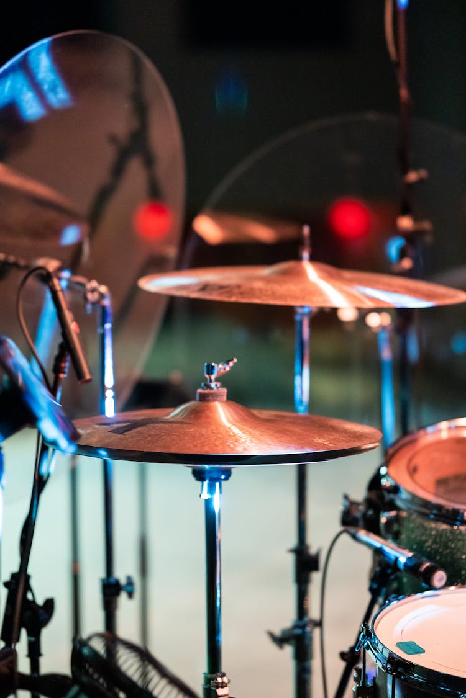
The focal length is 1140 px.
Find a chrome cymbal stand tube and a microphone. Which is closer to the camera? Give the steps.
Chrome cymbal stand tube: at (107, 409), depth: about 161.6 cm
Microphone: at (68, 329), depth: about 138.6 cm
Compare the depths: 138.6 < 161.6
Closer to the camera: microphone
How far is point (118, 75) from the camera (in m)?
1.717
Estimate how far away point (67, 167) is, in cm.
166.9
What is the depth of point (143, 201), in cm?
195.4
